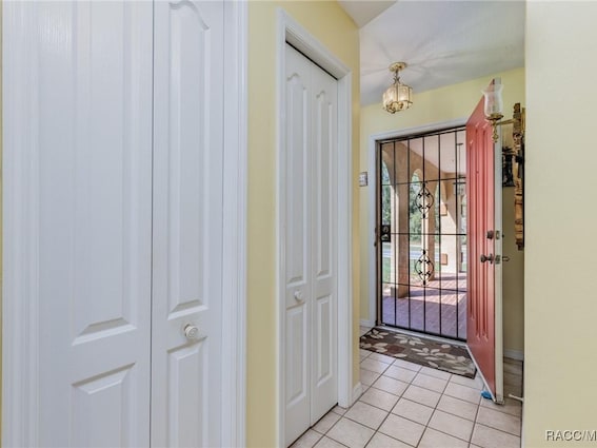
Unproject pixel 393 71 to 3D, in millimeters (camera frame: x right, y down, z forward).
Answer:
(875, -1423, 2772)

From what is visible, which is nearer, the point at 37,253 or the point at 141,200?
the point at 37,253

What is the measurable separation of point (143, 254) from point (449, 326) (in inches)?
129

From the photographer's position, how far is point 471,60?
2603 mm

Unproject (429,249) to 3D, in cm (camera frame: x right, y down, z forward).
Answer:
(144, 28, 333)

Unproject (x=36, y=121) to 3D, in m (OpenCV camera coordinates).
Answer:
(-0.66, -0.26, 0.71)

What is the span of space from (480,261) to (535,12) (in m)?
1.78

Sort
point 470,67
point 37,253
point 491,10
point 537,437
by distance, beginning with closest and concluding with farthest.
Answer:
1. point 37,253
2. point 537,437
3. point 491,10
4. point 470,67

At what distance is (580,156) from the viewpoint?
38.0 inches

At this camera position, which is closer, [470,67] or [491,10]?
[491,10]

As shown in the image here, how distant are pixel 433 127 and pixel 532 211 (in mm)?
2336

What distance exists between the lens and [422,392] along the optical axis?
85.0 inches

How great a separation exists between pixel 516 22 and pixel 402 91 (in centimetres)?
82

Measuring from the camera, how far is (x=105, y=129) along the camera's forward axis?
2.83 ft

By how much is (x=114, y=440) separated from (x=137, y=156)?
89 cm

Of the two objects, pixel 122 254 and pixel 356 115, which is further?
pixel 356 115

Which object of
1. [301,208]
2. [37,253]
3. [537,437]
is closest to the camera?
[37,253]

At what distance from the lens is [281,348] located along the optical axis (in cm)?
142

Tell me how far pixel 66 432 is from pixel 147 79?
42.6 inches

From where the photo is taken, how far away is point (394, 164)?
347 centimetres

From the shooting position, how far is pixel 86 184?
0.82 m

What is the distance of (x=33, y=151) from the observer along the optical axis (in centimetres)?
71

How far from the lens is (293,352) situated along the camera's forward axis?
1617 mm
